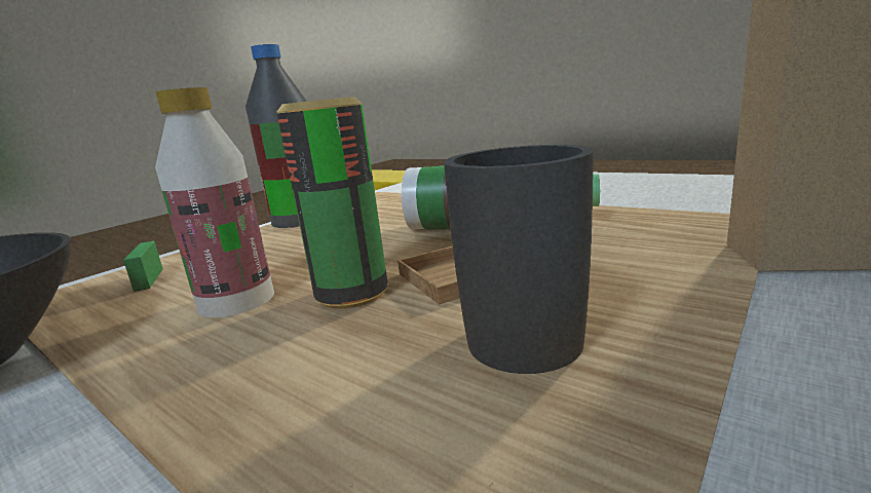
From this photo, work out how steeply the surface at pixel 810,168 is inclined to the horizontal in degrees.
90

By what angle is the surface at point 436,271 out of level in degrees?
0

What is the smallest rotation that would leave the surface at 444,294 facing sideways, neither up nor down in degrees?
0

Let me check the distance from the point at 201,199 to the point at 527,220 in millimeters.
213

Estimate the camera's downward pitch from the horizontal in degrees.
18

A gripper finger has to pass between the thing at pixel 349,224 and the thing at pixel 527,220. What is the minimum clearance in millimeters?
77

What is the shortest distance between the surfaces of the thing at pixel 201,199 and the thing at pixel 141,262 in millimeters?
75

